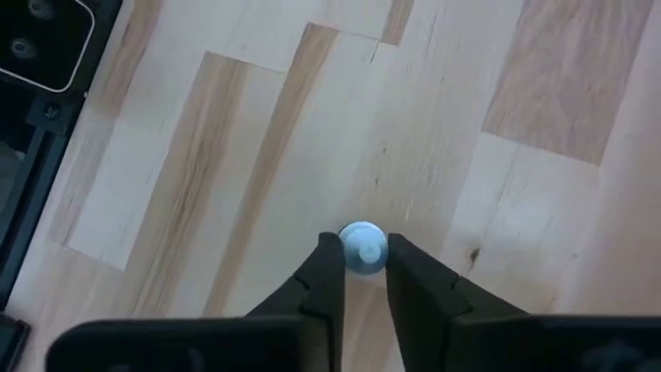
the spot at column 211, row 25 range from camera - 6 inches.
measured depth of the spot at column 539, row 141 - 5 inches.
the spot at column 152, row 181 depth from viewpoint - 6 inches.
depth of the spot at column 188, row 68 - 6 inches.
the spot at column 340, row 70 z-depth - 6 inches.
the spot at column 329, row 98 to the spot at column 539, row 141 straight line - 3 inches.
